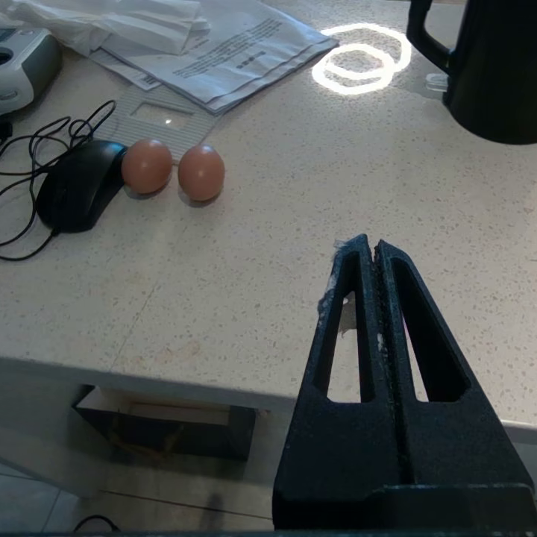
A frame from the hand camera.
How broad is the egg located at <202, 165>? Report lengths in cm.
I'd put it at 4.2cm.
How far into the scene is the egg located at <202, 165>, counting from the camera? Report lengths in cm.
Looks like 45.5cm.
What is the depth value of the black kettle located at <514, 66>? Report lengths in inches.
18.1in.
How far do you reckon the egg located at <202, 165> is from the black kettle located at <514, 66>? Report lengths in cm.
Straight line: 31.1cm.
